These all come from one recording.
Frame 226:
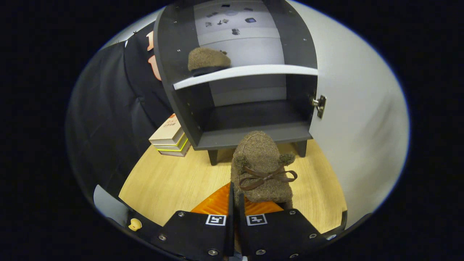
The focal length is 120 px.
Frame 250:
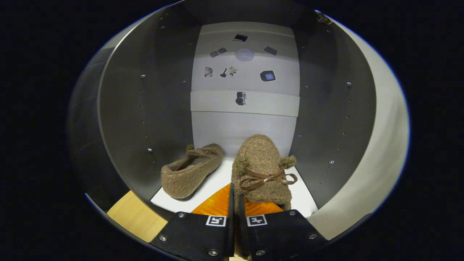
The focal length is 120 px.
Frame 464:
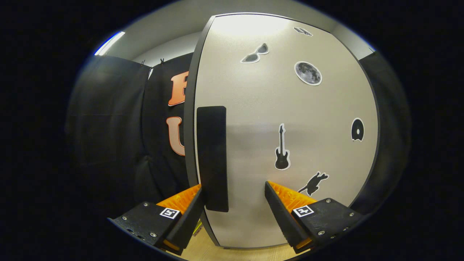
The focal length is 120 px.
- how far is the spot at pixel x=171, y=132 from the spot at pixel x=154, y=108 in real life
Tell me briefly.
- Close to 26.2 centimetres.
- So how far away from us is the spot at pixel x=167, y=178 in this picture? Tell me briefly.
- Maybe 62.0 centimetres.
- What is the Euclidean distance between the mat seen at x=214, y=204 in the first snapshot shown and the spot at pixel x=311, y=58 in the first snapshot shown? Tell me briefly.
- Somewhere around 38.1 centimetres.
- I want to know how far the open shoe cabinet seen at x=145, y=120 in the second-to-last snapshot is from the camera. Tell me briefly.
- Looks like 17.4 centimetres.
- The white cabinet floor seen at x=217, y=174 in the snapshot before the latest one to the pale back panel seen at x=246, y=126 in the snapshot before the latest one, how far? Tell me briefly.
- Close to 17.9 centimetres.
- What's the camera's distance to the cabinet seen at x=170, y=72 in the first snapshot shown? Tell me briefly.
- 20.2 centimetres from the camera.
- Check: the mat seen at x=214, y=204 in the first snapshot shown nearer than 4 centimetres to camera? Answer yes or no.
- no
